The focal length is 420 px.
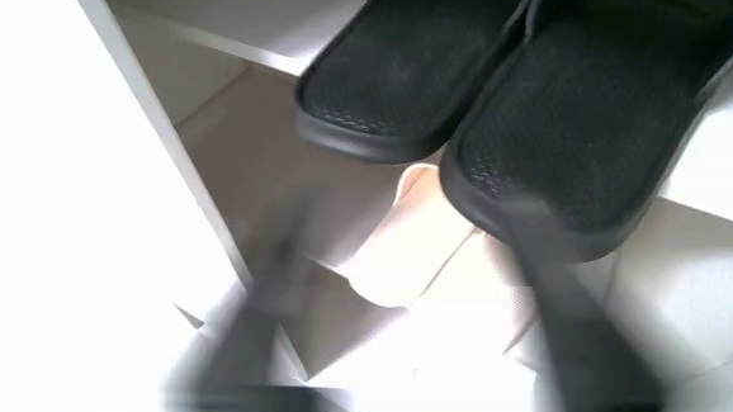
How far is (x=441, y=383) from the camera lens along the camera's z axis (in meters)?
0.554

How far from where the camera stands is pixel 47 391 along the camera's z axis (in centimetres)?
77.5

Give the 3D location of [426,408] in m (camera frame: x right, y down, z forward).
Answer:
(0.079, 0.267, 0.540)

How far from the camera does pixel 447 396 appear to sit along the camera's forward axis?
54.4 cm

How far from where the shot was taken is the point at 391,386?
1.850ft

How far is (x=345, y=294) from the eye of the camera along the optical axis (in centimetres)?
64.6

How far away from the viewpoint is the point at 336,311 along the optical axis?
0.635 meters

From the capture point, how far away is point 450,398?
21.31 inches

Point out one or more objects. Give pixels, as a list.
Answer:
- black slippers (583, 124)

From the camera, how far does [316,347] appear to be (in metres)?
0.609

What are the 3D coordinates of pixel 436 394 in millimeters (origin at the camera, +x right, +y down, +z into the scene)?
(94, 252, 547)
